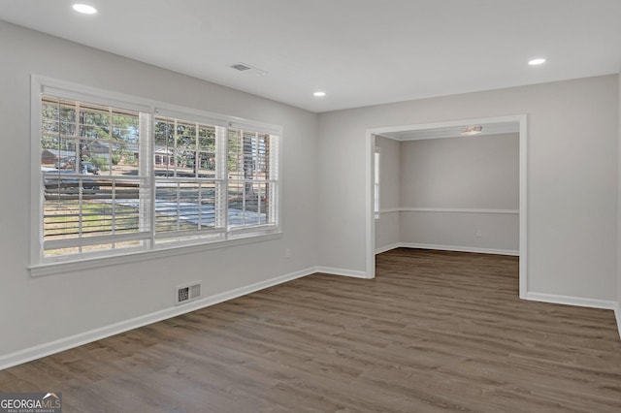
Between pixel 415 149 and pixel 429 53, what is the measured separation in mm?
5867

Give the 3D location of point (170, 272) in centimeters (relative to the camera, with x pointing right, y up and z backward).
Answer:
(-144, -68, -430)

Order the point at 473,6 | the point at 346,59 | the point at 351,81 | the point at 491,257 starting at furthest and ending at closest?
1. the point at 491,257
2. the point at 351,81
3. the point at 346,59
4. the point at 473,6

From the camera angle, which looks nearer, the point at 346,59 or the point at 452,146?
the point at 346,59

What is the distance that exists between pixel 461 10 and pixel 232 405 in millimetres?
2979

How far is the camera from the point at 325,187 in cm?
648

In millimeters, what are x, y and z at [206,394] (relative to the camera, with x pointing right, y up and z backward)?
(-662, -1191, -2654)

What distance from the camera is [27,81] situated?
125 inches

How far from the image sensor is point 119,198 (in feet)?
12.6

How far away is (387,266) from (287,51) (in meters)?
4.53

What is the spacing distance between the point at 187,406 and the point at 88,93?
2.67 meters

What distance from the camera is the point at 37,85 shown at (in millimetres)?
3229

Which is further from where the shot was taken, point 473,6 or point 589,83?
point 589,83

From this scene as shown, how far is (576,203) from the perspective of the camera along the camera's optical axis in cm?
464

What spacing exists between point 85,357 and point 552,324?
4143 mm

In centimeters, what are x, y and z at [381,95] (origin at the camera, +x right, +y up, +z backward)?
(92, 144, -541)

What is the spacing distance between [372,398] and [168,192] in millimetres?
2835

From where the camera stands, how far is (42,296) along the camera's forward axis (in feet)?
10.7

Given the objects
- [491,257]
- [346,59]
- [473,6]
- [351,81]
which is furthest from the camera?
[491,257]

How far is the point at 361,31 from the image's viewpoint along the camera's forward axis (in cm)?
327

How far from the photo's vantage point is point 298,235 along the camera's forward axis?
20.3ft

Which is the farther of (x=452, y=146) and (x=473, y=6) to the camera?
(x=452, y=146)

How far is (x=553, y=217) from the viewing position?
188 inches
